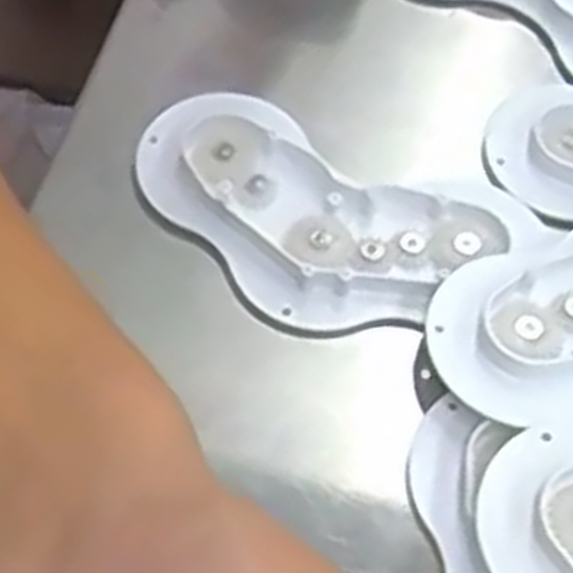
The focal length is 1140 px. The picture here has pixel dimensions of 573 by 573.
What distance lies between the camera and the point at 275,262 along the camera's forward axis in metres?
0.39

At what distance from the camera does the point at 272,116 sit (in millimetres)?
419

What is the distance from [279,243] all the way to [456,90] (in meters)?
0.10

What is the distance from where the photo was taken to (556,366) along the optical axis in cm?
35.4

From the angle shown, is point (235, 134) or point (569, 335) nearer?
point (569, 335)

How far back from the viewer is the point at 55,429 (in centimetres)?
24.3

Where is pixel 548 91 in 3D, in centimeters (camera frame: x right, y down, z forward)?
(10.1, -7.5, 43.6)

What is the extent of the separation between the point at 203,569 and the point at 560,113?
271 millimetres

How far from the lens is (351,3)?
46.8 cm

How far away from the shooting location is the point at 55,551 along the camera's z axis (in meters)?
0.23

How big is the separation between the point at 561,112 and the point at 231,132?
0.407ft

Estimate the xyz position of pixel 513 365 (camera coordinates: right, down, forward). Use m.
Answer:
(0.070, 0.024, 0.356)

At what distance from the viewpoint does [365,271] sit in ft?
1.27

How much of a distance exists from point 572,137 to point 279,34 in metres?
0.13

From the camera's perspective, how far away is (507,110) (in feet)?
1.41

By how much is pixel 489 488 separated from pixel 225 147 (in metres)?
0.15

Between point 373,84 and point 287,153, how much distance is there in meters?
0.06

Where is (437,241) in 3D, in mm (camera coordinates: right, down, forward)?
(52, -16, 394)

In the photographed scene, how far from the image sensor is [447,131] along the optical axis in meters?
0.43
